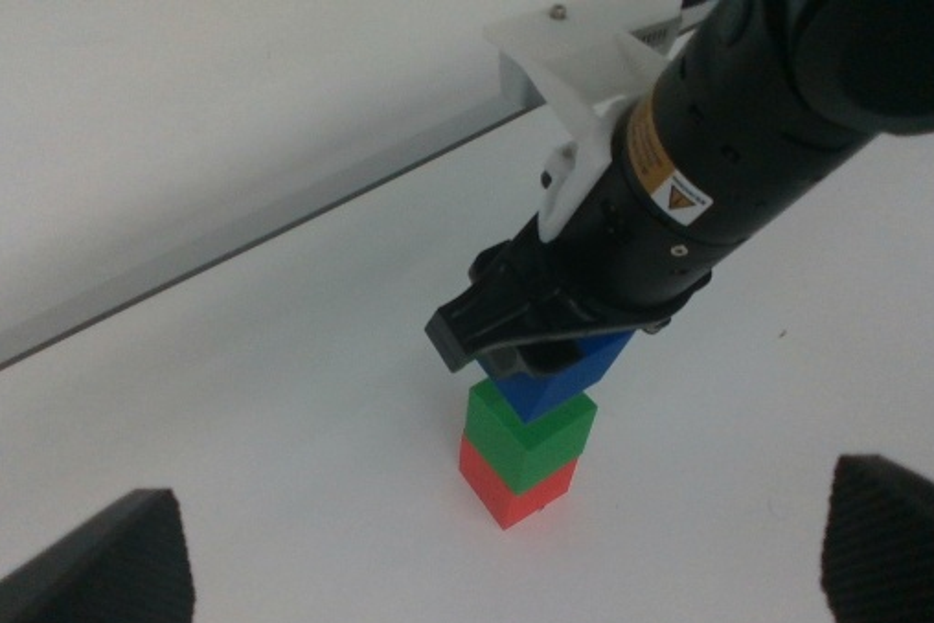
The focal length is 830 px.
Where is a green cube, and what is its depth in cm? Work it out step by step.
Position in the image: (528, 451)
Opposite edges: (465, 430), (582, 448)
Size in pixels = √((582 - 465)² + (448 - 430)²) = 118 px
Physical size ≈ 6.7 cm
Depth = focal length · physical size / size in pixels = 830 · 6.7 / 118 = 47.1 cm
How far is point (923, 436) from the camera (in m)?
0.568
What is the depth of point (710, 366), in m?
0.594
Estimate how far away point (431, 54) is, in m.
0.769
